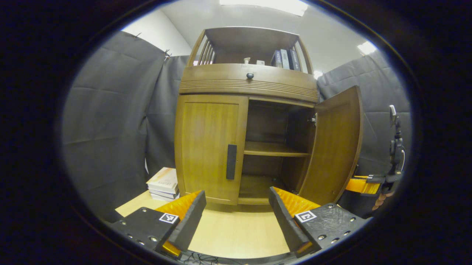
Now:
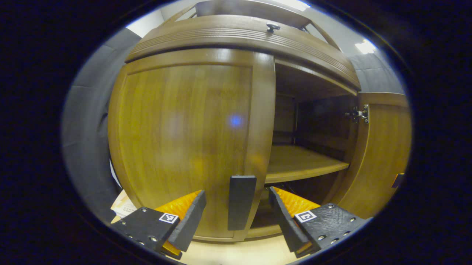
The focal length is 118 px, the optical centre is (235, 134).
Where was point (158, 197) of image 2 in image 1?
[197, 159]
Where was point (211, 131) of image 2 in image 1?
[223, 130]
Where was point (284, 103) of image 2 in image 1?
[278, 114]
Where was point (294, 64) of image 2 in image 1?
[261, 99]
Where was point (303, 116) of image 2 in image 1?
[290, 123]
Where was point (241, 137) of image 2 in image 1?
[233, 132]
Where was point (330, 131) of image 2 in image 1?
[301, 133]
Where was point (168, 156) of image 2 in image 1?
[206, 139]
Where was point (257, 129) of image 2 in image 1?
[239, 130]
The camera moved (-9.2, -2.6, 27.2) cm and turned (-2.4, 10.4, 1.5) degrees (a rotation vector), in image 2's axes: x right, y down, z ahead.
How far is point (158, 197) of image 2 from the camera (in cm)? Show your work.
In image 1: (197, 159)
Lens distortion: too large to triangulate
Depth by eye ≈ 15.4 cm
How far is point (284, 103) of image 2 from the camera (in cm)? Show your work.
In image 1: (278, 114)
Lens distortion: too large to triangulate
Depth by eye ≈ 52.6 cm
